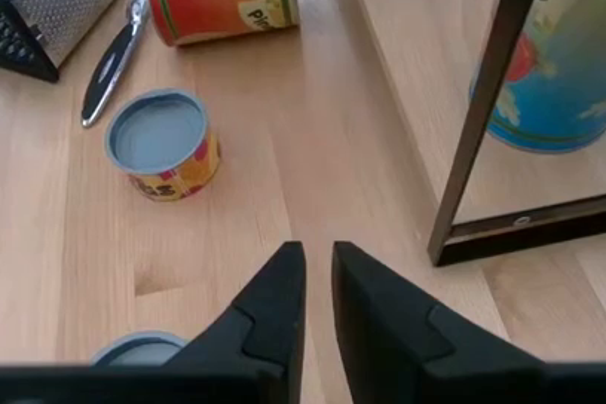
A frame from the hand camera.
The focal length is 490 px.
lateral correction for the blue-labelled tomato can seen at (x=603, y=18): 9.5cm to the right
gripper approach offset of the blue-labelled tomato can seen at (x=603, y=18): 6.9cm
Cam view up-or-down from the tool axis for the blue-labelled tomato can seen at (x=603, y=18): up
